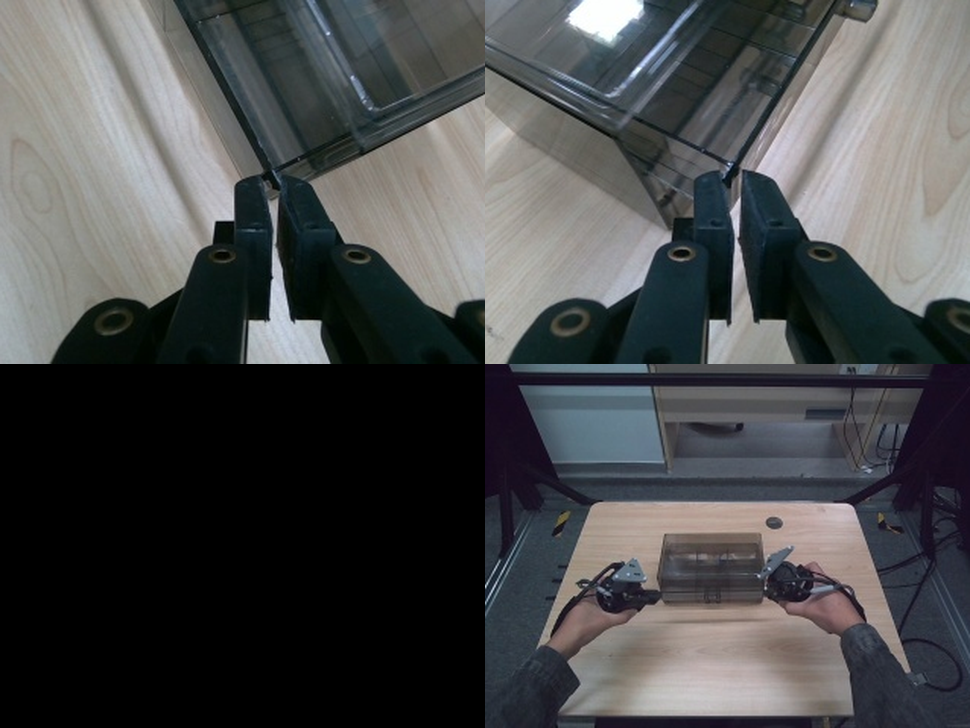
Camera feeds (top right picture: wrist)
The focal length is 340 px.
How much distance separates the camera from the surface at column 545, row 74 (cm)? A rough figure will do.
11 cm
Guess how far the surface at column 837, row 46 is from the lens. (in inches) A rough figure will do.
10 in
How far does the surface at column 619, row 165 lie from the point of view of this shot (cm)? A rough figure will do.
12 cm
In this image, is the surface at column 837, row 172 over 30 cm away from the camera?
no
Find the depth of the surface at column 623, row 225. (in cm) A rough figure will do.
20 cm
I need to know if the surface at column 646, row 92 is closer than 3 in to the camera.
no
